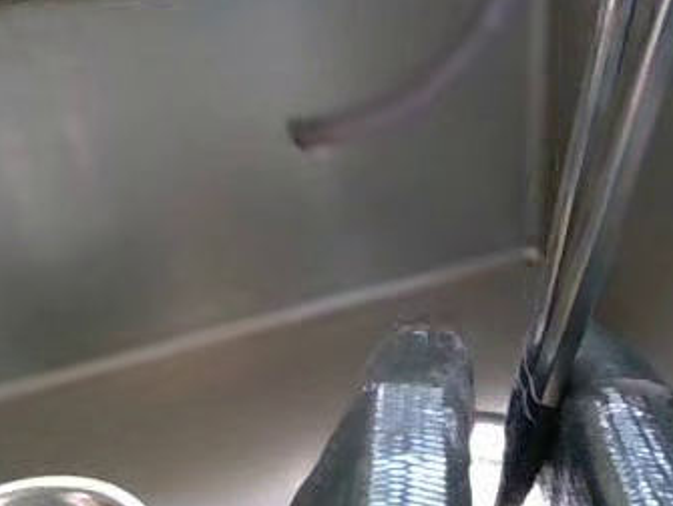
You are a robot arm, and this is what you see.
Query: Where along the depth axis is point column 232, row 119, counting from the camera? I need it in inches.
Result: 17in, roughly.
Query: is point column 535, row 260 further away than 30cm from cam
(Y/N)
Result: Y
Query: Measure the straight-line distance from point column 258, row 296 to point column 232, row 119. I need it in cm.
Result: Around 12cm, point to point.
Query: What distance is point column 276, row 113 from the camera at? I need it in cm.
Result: About 43cm.
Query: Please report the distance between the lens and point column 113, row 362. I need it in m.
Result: The depth is 0.49m.
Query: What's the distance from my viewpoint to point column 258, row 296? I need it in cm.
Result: That's 49cm.
